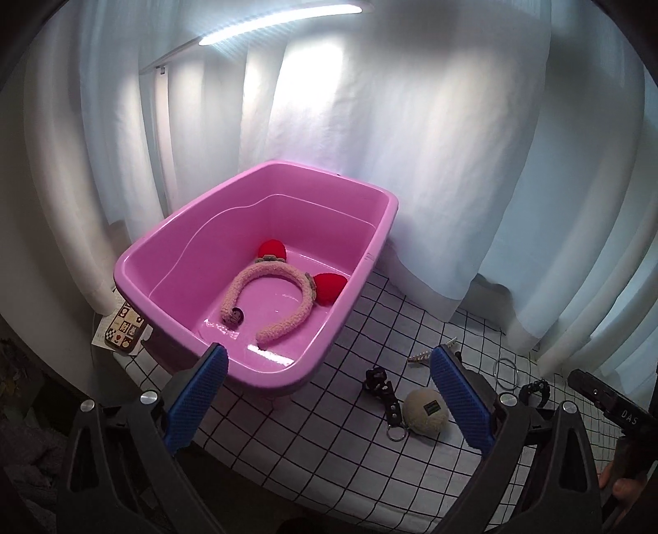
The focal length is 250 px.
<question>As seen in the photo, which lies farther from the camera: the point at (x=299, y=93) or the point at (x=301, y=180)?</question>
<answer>The point at (x=301, y=180)</answer>
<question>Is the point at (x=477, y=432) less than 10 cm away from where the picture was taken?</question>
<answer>Yep</answer>
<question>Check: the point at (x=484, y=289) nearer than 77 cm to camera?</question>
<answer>Yep</answer>
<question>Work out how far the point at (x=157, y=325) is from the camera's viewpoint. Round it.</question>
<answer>17 cm</answer>
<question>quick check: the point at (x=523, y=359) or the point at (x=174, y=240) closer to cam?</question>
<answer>The point at (x=174, y=240)</answer>
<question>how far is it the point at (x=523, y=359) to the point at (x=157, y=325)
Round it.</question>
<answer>62 cm</answer>
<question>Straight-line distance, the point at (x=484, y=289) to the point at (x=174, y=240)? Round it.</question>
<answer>55 cm</answer>
